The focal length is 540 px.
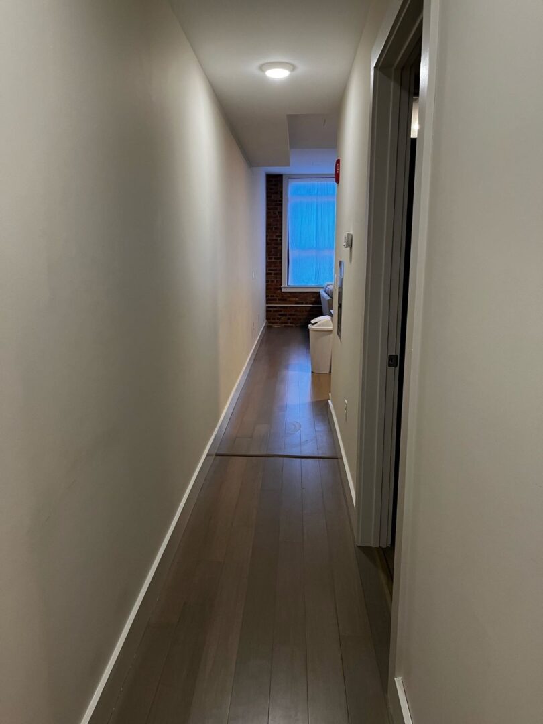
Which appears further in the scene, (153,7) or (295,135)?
(295,135)

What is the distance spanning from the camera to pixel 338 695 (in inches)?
68.3

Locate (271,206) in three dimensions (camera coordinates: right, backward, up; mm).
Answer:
(6, -9750, 2819)

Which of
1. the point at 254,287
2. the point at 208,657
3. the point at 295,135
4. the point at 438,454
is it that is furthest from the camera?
the point at 254,287

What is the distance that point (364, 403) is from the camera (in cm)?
246

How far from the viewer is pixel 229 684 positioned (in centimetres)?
177

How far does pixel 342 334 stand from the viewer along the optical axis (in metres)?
3.69

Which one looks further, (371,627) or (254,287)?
(254,287)

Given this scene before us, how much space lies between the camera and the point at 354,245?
3002mm

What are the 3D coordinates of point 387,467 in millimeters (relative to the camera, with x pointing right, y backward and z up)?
(536, -2500, -490)

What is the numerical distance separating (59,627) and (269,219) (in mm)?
9108

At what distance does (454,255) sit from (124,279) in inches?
43.9

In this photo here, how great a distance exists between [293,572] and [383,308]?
1.24 meters

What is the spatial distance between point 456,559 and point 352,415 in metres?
1.90

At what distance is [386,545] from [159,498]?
110 centimetres

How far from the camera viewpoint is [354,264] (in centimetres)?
295

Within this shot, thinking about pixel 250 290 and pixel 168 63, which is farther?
pixel 250 290

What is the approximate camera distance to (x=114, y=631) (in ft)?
5.69

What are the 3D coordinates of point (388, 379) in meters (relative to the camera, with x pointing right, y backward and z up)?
(0.53, -2.43, -0.08)

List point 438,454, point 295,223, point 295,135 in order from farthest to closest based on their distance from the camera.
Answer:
point 295,223 > point 295,135 > point 438,454

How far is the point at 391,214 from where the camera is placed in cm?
231

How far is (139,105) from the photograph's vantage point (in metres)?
1.97

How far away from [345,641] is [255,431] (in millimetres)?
2371
